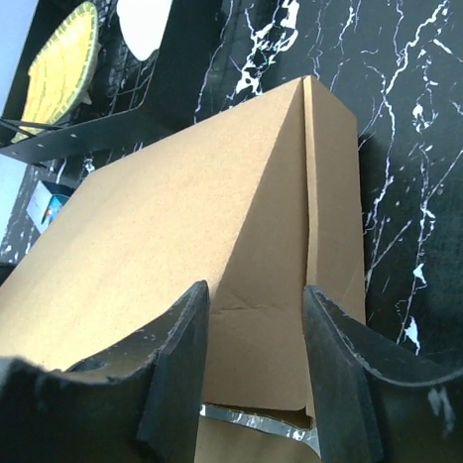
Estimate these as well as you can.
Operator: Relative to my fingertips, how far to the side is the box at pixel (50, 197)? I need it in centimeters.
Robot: 26 cm to the left
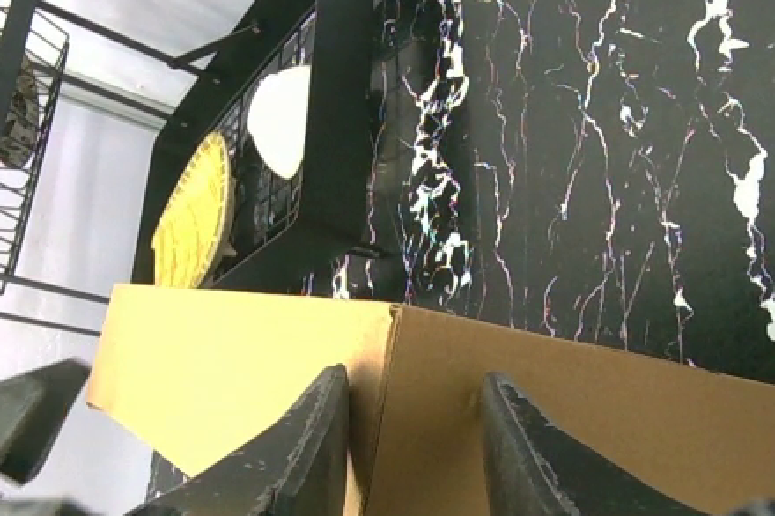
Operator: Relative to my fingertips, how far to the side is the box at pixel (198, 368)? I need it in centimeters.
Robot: 7 cm to the left
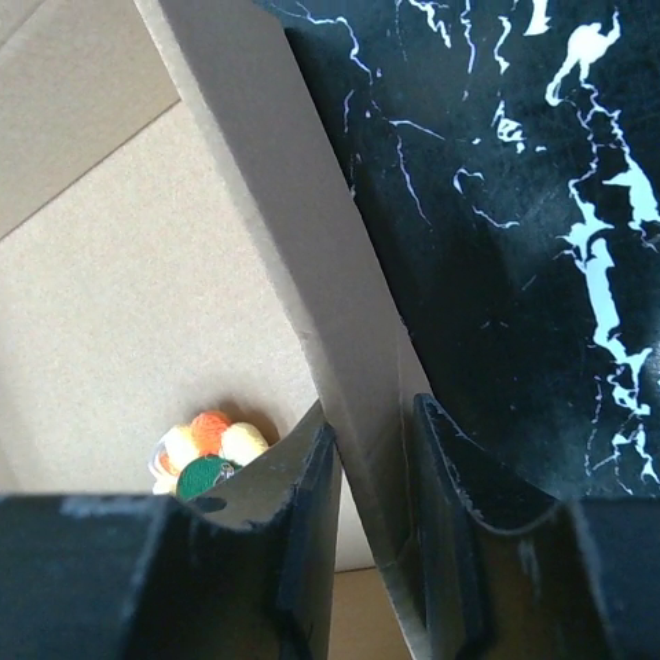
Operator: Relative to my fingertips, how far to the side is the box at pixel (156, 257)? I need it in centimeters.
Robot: 8 cm to the left
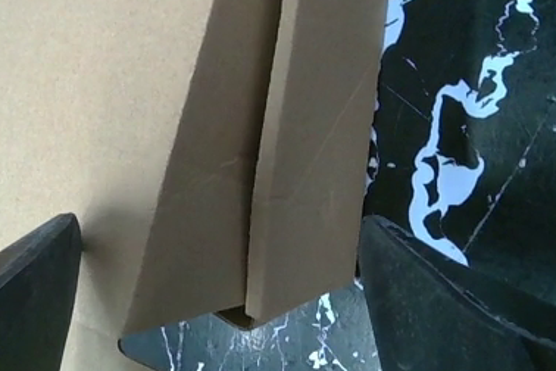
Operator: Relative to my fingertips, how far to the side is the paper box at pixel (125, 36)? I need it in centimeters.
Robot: 3 cm to the left
